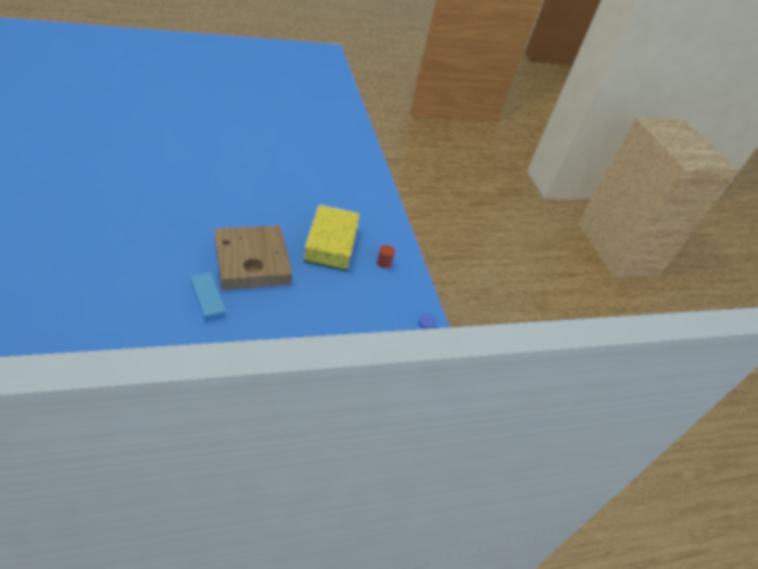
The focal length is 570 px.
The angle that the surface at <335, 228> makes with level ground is 0°.
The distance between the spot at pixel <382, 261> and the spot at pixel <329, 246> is 92 mm.
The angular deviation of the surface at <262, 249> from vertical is 90°.
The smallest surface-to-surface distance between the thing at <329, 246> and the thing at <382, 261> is 43 mm.
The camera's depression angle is 45°.
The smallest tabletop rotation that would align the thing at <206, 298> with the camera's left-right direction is 64°.
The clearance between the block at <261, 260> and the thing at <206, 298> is 8 mm.
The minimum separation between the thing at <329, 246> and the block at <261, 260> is 28 mm.
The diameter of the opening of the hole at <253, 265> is 30 mm.
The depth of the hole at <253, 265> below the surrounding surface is 19 mm.
